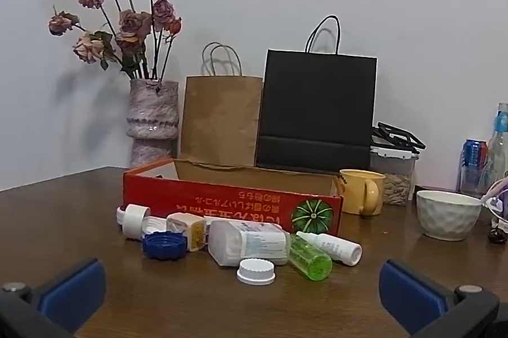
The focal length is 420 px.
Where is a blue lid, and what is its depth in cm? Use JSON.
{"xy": [164, 244], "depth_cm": 48.5}
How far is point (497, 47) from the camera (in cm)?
90.7
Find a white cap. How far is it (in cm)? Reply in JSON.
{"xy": [256, 271], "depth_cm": 43.8}
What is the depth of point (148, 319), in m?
0.340
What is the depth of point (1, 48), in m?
1.236
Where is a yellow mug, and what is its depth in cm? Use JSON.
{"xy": [362, 207], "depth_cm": 78.0}
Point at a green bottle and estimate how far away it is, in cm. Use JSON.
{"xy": [309, 259], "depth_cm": 45.6}
